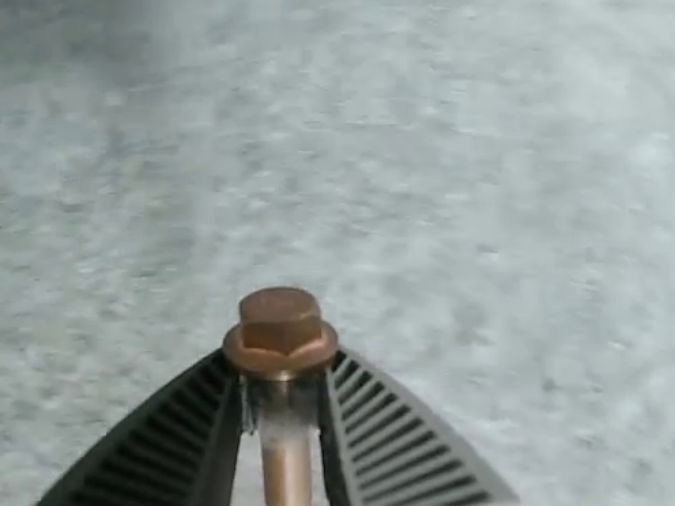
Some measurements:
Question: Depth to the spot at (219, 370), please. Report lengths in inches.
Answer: 4.6 inches

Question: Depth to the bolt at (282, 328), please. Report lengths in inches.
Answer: 4.5 inches

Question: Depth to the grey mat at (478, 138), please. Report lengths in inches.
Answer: 8.8 inches

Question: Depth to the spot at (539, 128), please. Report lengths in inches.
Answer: 9.0 inches

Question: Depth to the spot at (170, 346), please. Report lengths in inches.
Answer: 8.2 inches

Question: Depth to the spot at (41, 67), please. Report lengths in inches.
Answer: 7.8 inches

